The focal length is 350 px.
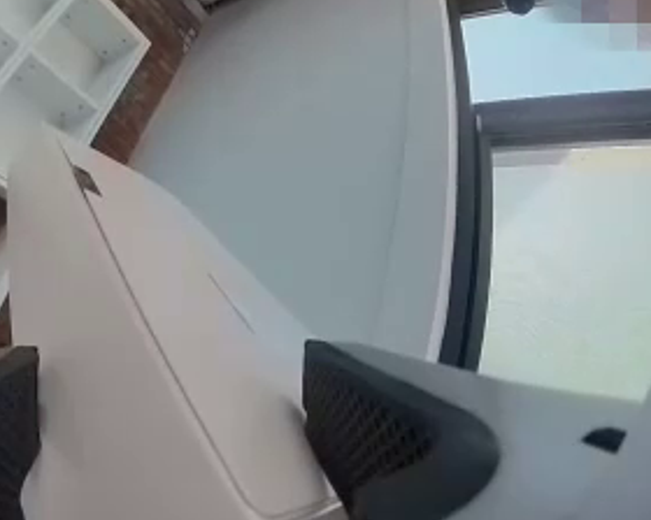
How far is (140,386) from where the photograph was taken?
7.3 centimetres

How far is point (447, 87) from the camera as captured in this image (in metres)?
0.791

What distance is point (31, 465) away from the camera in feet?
0.207

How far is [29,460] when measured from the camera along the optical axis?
0.062 m

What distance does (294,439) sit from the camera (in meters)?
0.097

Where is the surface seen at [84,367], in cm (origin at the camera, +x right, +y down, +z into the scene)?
(-6.0, 3.2, 7.8)

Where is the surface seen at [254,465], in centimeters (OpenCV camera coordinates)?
(-1.2, 4.4, 7.3)

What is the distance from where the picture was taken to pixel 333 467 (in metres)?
0.088

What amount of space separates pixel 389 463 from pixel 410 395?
0.048 ft

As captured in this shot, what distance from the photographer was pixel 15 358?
0.060 m

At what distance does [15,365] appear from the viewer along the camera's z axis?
58 mm

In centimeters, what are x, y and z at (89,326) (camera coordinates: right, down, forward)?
(-6.3, 2.2, 8.4)

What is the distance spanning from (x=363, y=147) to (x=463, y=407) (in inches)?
32.83

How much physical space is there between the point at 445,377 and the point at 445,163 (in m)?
0.729

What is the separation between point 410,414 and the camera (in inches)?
2.62
